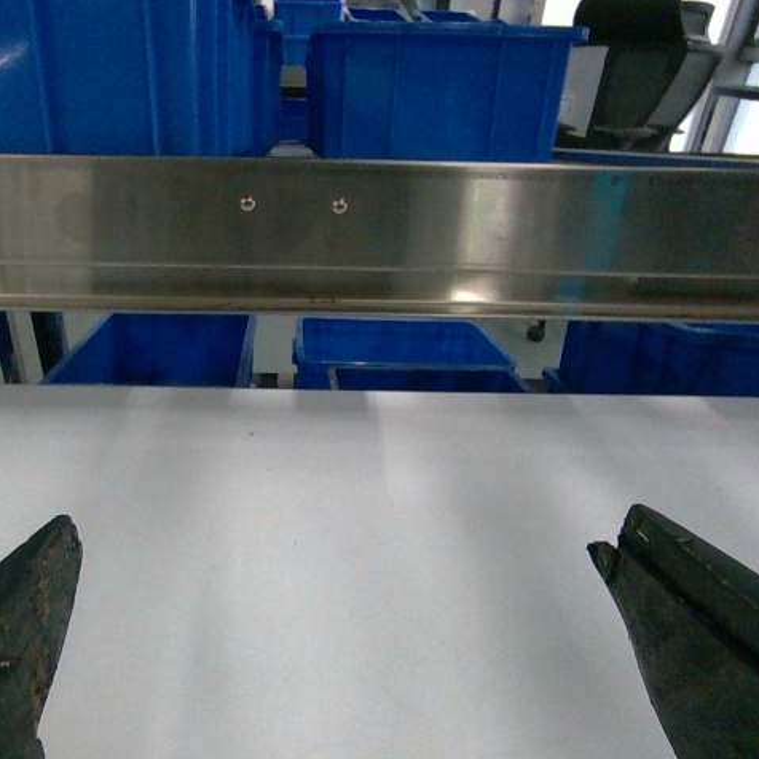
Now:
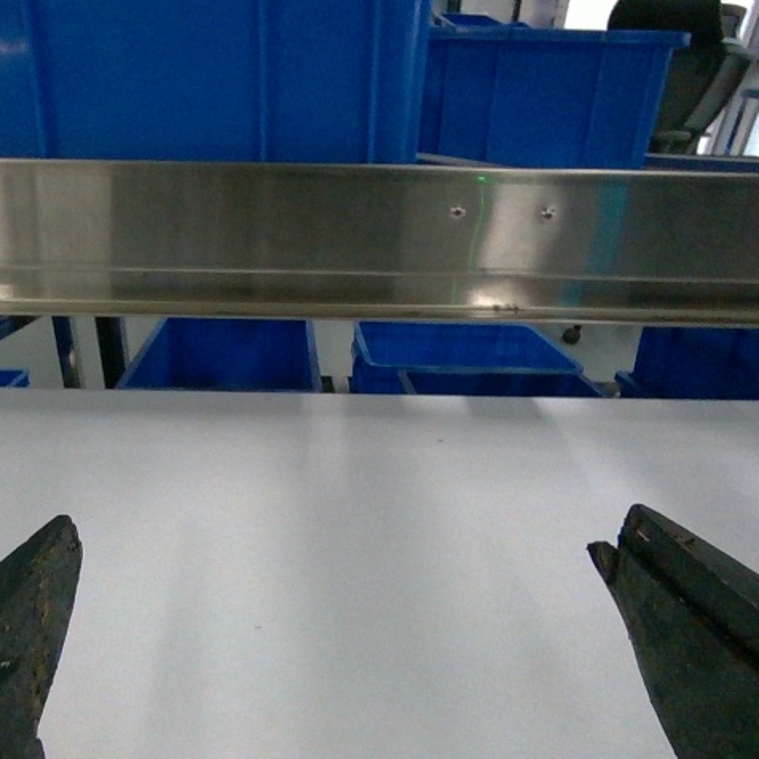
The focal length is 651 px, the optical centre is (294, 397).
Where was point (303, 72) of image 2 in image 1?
[79, 66]
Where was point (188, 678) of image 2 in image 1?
out of view
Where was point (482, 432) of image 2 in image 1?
[303, 424]
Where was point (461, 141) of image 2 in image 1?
[365, 136]
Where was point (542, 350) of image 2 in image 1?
[484, 346]
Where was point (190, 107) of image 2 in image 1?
out of view
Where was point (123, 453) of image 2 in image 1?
out of view
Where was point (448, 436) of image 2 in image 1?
[267, 427]
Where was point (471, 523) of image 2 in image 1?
[252, 513]
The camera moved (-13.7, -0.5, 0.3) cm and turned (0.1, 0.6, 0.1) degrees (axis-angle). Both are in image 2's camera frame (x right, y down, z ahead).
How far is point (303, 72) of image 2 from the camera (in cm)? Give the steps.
In image 1: (79, 66)
Lens distortion: small
With the camera's turn undone = (79, 66) rotated by (-0.1, -0.6, -0.1) degrees = (71, 67)
Parallax in x = 71 - 303 = -232 px
Pixels from centre = 71 - 294 = -223 px
Depth = (focal length · move right - pixels from centre · move ahead) / parallax = (651 · (-13.7) - (-223) · 0.3) / (-232) = (-8918.7 - (-66.9)) / (-232) = -8851.8 / (-232) = 38.2 cm
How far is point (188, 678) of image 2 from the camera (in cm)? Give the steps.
In image 1: out of view, so can't triangulate
Estimated depth ≈ 30.0 cm
